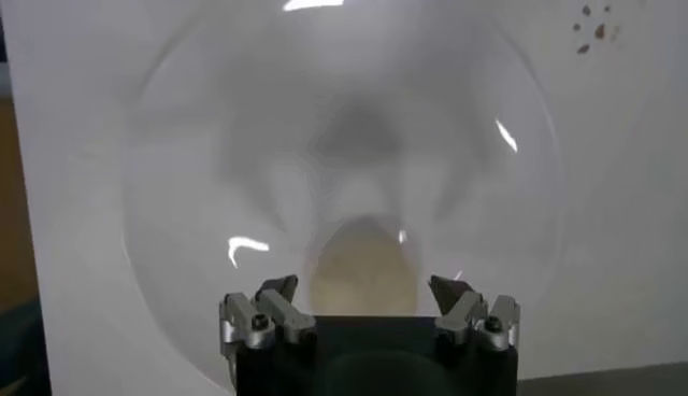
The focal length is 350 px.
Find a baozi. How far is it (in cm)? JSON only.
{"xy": [362, 269], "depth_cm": 27.9}
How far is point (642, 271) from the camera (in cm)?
30.0
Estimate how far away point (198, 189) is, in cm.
25.7
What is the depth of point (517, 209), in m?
0.276
